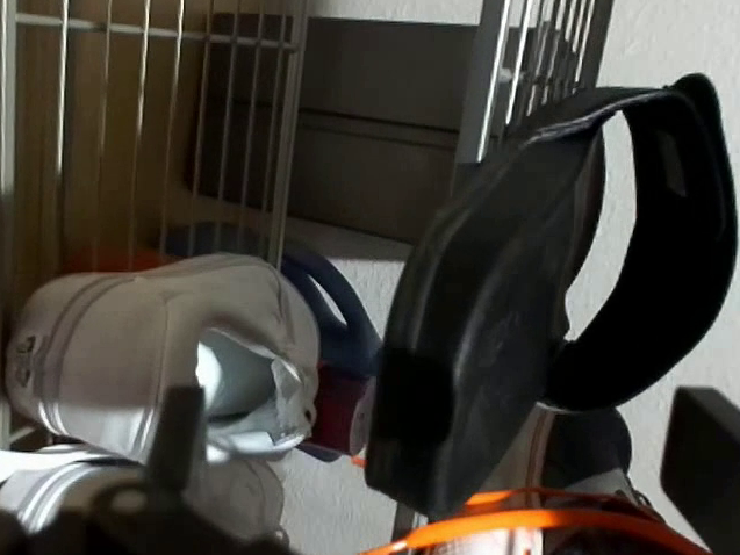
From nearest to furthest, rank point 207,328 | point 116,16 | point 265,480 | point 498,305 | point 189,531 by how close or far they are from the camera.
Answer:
point 189,531 → point 498,305 → point 207,328 → point 265,480 → point 116,16

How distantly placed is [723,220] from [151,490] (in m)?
0.269

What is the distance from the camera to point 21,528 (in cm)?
10.3

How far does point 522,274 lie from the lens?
0.847 ft

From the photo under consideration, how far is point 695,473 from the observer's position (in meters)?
0.155

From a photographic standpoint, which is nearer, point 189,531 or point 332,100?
point 189,531

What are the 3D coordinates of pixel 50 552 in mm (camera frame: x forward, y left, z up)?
(106, 42, -36)

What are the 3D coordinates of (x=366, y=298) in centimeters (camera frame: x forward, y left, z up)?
(90.5, 0.5, -2.3)

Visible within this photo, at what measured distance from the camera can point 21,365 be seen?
361mm

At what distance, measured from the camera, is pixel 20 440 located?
39.7cm

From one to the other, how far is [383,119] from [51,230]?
1.081ft

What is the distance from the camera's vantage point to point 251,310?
477mm

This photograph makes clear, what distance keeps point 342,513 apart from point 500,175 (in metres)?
0.904

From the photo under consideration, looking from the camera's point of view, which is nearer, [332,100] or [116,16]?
[116,16]

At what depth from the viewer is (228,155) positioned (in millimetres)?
899

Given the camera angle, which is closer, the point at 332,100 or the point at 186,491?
the point at 186,491

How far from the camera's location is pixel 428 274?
0.764 ft

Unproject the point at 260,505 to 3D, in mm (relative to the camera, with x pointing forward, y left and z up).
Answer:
(470, 62, -129)

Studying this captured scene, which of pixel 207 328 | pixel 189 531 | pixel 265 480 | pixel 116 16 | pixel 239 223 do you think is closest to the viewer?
pixel 189 531

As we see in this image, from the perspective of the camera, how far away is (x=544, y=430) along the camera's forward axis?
0.439m

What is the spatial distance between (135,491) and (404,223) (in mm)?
732

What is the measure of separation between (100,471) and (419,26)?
55.6cm

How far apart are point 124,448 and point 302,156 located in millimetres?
550
